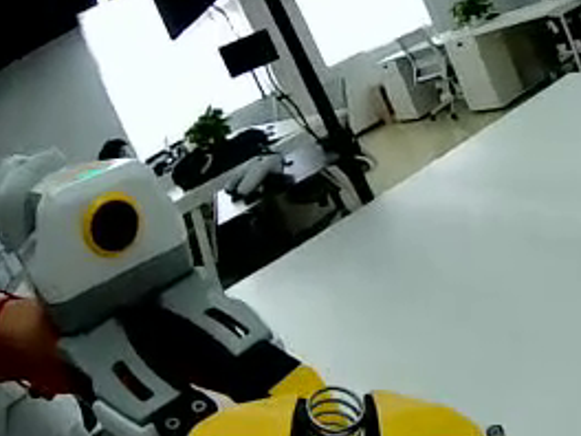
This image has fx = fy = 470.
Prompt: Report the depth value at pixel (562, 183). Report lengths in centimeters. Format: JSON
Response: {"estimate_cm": 58.0}

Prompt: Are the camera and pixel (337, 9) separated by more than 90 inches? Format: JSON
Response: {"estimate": true}

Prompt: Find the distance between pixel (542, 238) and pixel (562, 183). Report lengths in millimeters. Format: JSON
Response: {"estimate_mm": 143}

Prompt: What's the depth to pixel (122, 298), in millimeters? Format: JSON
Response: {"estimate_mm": 200}

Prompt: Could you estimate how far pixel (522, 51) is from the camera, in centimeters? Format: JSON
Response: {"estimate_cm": 361.6}

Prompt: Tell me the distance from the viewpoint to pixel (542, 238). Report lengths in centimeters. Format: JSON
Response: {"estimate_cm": 49.4}

